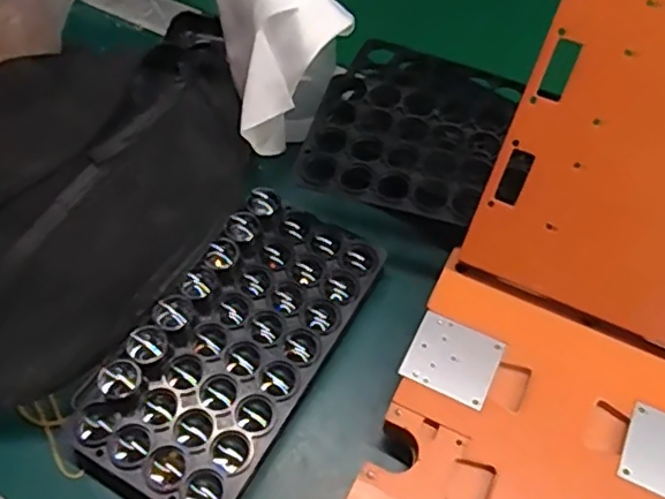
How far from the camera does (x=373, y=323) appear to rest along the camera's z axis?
424mm

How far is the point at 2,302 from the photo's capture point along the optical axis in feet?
1.30

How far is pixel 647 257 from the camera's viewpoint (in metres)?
0.36

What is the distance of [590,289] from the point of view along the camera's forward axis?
0.37 meters

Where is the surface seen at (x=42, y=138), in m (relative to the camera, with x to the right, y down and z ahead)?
(-0.196, -0.075, 0.445)

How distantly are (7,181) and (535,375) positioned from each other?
13.75 inches

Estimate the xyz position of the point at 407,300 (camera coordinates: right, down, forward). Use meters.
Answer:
(0.049, 0.033, 0.434)

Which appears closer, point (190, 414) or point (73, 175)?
point (190, 414)

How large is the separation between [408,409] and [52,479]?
0.20 m

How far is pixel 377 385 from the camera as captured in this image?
404 mm

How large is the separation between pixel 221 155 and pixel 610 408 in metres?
0.28

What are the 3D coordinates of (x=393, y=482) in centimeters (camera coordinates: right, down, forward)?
(3.1, 11.7, 33.2)

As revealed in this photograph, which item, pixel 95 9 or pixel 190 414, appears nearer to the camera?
pixel 190 414

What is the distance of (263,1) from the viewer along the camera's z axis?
41.3 centimetres

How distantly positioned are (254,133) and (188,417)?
0.636 feet

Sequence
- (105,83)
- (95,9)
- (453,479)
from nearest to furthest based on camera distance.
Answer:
(453,479)
(105,83)
(95,9)

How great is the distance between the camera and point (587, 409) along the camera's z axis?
1.166 feet

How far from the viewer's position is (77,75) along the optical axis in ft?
1.56

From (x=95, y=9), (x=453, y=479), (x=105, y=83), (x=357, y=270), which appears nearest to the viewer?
(x=453, y=479)

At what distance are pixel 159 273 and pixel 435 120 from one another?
20.3cm

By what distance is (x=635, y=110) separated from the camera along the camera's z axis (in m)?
0.34

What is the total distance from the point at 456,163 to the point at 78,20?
1.144ft
